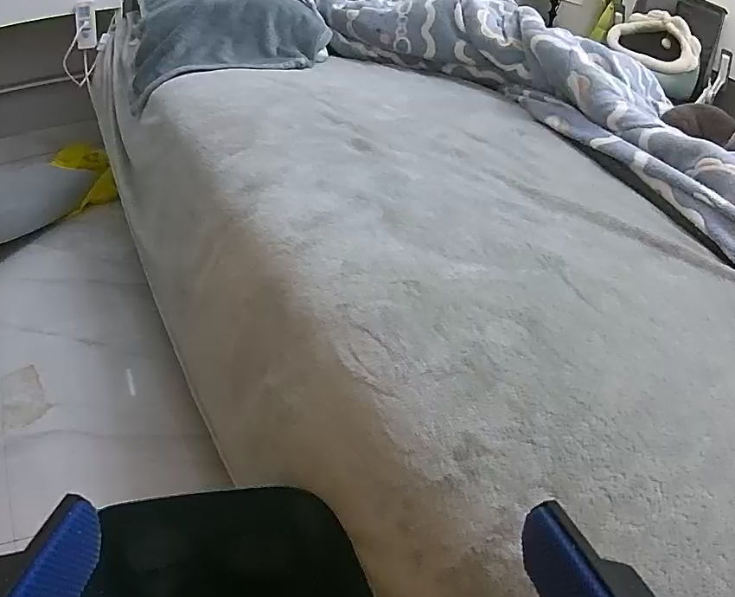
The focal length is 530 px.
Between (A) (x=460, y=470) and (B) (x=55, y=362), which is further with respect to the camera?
(B) (x=55, y=362)

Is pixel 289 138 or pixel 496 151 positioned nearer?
pixel 289 138

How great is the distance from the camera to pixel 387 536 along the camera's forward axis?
11.53 inches

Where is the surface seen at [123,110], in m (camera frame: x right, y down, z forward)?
(-0.510, -0.418, 1.007)

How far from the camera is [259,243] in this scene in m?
0.462

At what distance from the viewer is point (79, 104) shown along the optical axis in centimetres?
151.9

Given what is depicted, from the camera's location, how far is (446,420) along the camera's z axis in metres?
0.289

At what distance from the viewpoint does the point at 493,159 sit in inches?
24.96

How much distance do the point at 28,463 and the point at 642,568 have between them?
0.789m

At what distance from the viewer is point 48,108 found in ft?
4.849

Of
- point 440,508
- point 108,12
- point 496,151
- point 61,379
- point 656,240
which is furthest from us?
point 108,12

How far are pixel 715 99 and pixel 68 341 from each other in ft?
8.040

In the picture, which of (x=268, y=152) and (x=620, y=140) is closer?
(x=268, y=152)

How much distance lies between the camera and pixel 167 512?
358 mm

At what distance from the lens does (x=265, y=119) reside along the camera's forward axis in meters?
0.651

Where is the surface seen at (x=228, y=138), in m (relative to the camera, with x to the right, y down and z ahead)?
(-0.166, -0.201, 0.620)

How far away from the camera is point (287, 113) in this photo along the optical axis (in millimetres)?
677

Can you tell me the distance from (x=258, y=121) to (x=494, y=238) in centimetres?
36.1

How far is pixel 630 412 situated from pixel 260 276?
31.0 centimetres

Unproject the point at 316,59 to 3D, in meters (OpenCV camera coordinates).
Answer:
(-0.096, -0.516, 1.058)

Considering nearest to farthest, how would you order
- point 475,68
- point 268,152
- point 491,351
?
point 491,351
point 268,152
point 475,68

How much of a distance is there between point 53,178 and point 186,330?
0.894 m

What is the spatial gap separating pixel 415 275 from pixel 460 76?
2.884 feet
